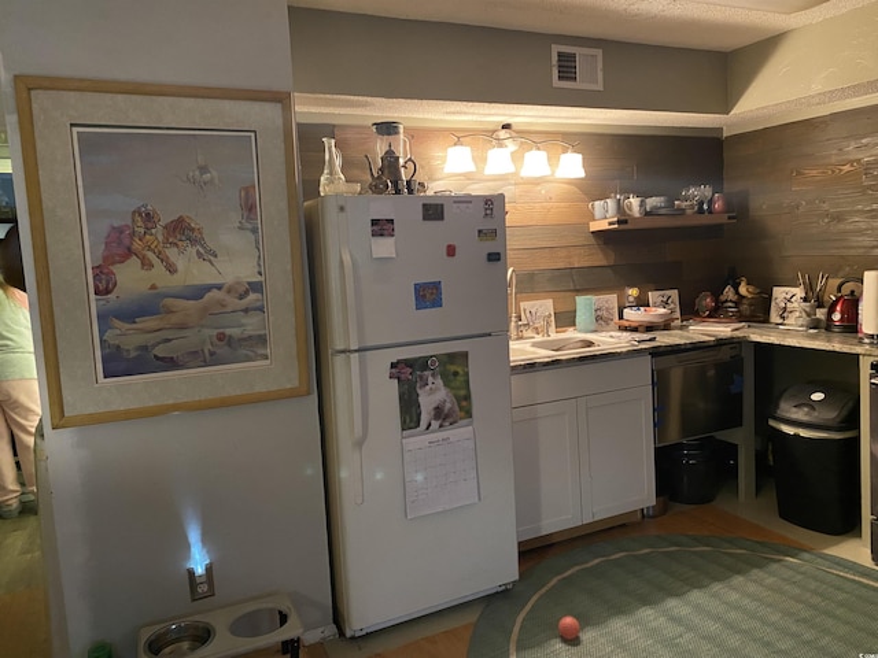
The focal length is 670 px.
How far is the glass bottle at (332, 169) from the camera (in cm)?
254.9
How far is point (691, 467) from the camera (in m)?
3.496
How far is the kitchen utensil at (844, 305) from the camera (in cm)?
325.8
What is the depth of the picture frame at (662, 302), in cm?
396.7
